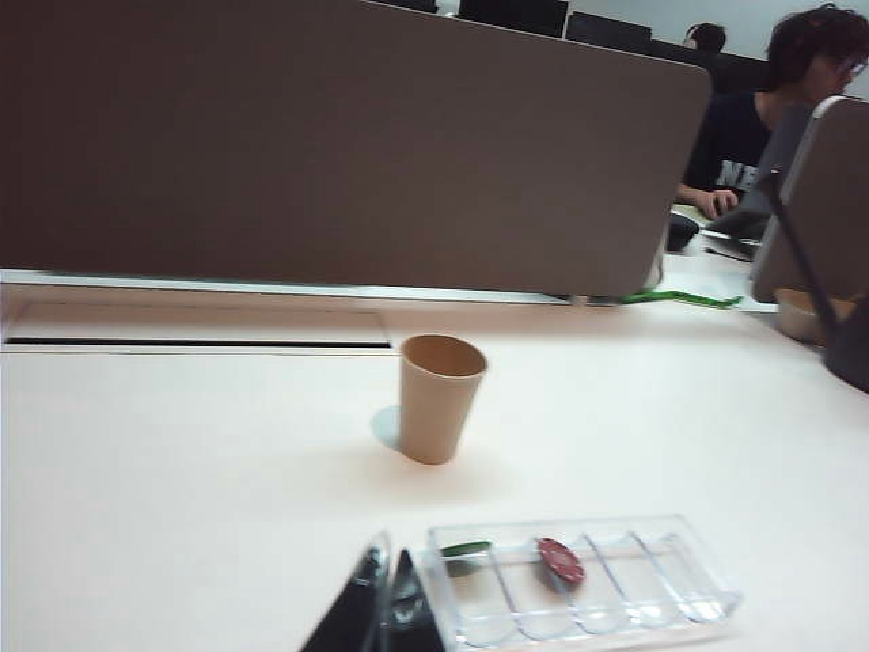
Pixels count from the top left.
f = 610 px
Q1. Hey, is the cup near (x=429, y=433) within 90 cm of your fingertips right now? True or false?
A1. true

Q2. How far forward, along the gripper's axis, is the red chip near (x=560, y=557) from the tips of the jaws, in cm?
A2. 23.8 cm

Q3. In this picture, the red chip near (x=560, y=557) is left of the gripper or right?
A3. right

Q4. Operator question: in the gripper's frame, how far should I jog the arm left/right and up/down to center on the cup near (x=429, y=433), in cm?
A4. left 0.7 cm, down 23.6 cm

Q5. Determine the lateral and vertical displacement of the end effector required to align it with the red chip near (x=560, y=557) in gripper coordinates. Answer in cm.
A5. right 8.7 cm, down 27.2 cm

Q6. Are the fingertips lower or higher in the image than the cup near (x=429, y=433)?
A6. lower

